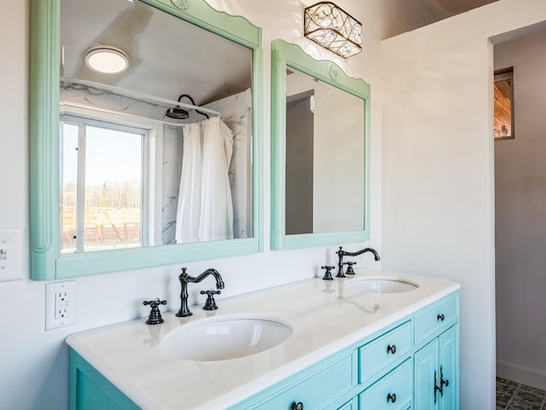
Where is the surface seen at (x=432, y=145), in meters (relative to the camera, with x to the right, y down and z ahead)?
(0.89, -0.34, 2.08)

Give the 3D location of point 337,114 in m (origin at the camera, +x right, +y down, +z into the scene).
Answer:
(0.35, -0.49, 1.99)

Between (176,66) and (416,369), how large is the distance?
146 cm

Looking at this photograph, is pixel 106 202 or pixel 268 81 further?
pixel 268 81

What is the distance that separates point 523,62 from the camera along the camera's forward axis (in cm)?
258

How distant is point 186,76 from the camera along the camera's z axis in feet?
4.32

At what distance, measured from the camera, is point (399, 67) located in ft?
7.28

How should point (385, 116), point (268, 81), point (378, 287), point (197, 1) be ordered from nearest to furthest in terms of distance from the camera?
point (197, 1), point (268, 81), point (378, 287), point (385, 116)

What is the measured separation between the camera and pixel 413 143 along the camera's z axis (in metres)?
2.15

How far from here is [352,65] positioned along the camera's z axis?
2.08 m

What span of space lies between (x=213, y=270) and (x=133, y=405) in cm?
49

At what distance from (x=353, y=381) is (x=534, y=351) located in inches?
87.5

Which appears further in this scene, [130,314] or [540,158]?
[540,158]

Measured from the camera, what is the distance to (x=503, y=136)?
2.67 m

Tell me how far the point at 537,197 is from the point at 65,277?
9.30 ft

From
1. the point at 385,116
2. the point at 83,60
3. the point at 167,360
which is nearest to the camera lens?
the point at 167,360

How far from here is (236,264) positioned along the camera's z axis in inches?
56.9

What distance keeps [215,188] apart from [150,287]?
0.45m

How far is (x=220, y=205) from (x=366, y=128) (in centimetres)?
113

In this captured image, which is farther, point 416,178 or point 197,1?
point 416,178

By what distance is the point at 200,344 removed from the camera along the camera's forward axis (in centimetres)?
113

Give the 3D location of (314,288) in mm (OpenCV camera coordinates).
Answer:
(179, 365, 1597)

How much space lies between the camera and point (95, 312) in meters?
1.05
